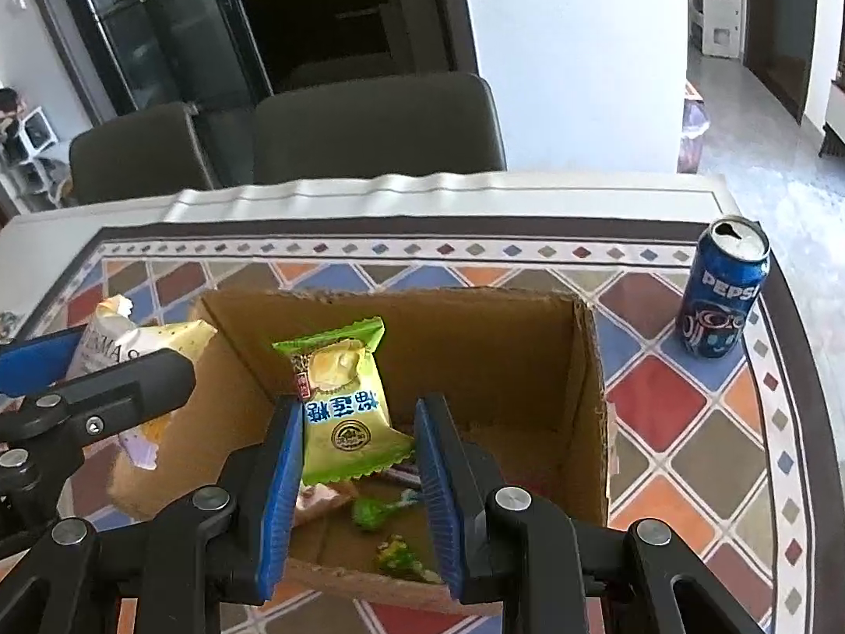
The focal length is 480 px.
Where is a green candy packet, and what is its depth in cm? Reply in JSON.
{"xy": [350, 436], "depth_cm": 11.5}
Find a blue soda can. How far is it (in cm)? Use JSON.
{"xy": [731, 253], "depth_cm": 26.1}
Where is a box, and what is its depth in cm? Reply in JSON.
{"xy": [515, 359], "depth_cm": 26.6}
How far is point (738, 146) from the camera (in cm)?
163.8
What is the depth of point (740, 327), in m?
0.287
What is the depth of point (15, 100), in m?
1.658
